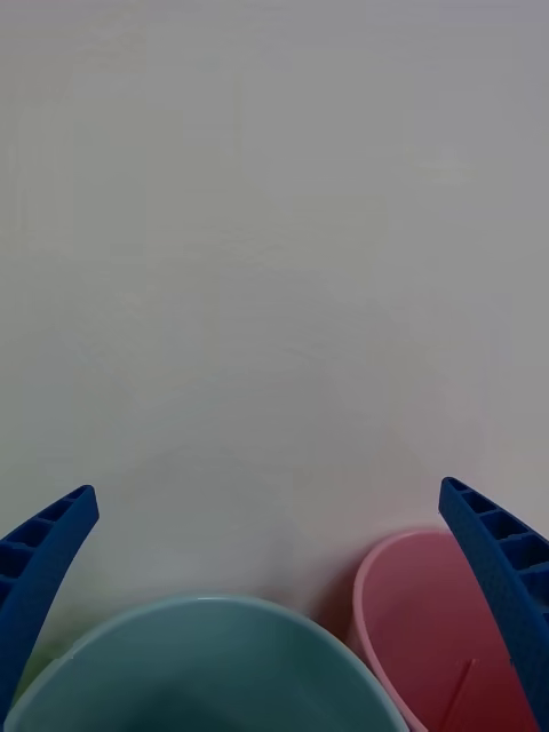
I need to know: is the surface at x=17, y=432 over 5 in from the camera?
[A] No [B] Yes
[B]
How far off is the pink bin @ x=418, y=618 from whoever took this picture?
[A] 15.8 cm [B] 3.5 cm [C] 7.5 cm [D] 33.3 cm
[D]
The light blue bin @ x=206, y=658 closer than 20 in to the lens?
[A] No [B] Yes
[B]
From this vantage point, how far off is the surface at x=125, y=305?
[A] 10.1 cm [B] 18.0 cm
[B]
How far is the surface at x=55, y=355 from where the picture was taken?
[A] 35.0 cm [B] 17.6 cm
[B]
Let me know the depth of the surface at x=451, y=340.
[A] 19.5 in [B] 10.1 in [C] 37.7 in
[B]
